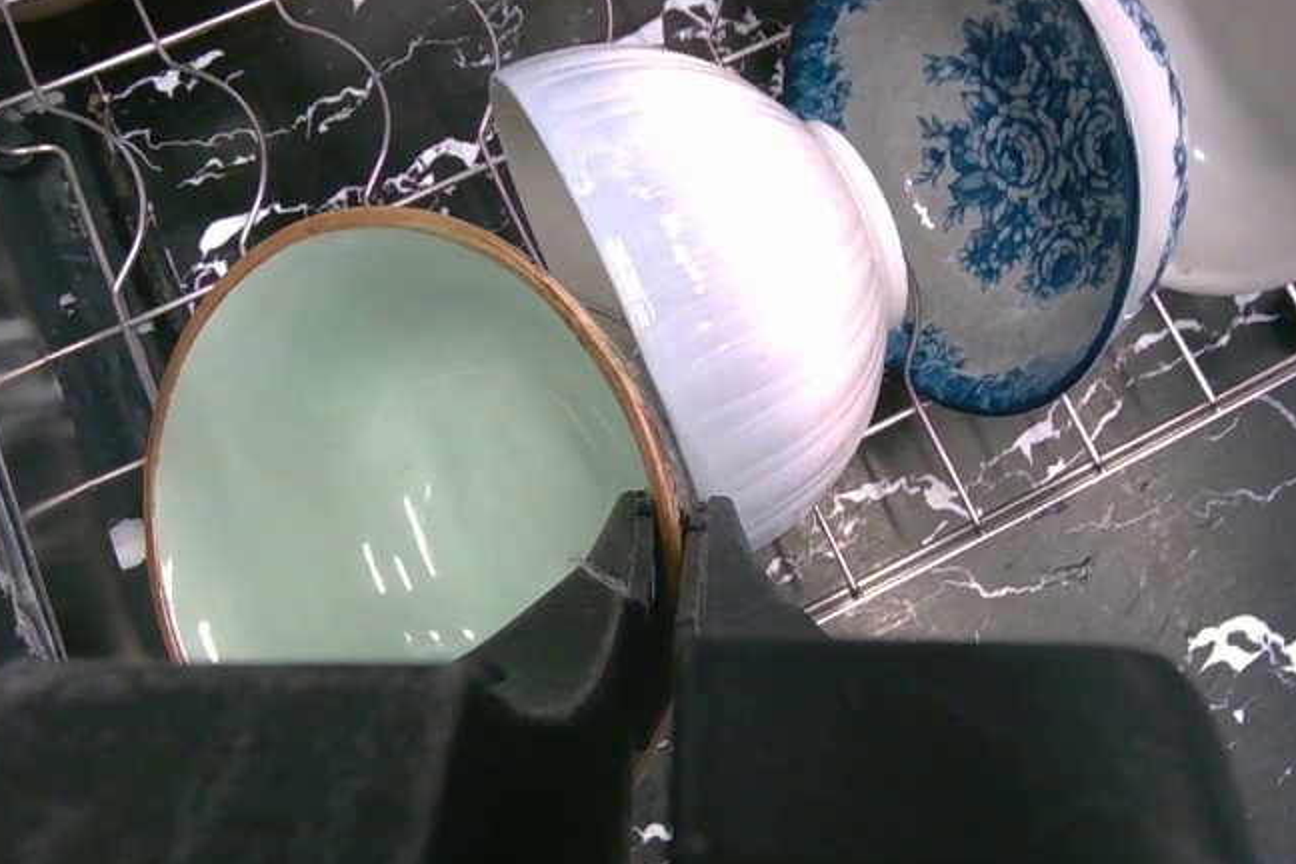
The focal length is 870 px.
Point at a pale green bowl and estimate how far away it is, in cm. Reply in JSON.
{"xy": [403, 445], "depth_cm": 18.4}
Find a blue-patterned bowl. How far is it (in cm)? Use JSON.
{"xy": [951, 67], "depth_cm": 23.7}
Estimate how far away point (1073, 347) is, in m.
0.206
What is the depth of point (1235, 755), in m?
0.274
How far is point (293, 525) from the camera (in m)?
0.182
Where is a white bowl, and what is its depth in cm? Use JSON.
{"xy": [703, 205], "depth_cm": 15.5}
